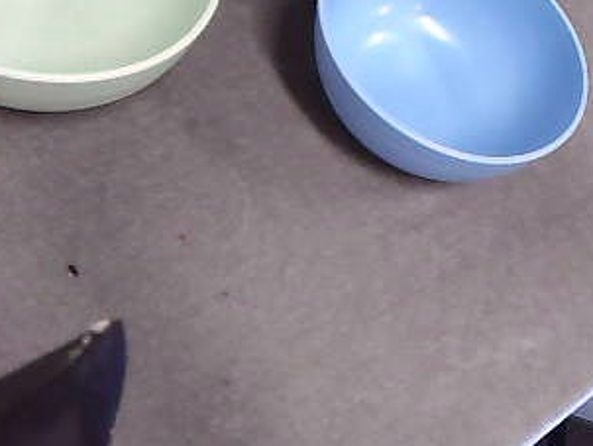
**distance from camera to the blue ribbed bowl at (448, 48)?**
I'd say 0.465 metres.

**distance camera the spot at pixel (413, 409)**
It's roughly 0.368 metres from the lens.

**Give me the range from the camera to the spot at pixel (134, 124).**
It's about 0.397 metres away.

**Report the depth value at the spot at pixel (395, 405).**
Maybe 0.367 metres.

